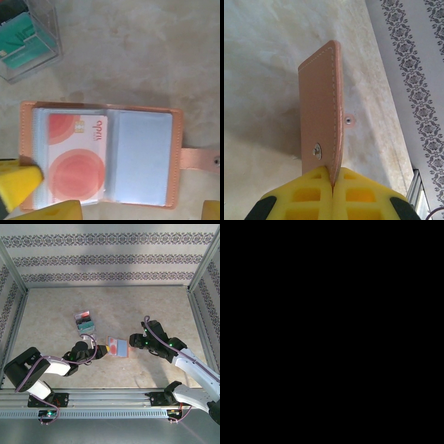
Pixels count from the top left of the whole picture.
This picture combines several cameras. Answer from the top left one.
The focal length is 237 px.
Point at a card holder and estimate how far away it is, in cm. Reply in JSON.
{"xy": [140, 153], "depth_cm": 22.8}
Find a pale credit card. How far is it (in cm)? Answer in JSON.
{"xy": [77, 159], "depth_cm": 21.8}
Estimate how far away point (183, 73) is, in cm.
26.7
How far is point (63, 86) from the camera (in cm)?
33.0
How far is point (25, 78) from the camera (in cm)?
36.3
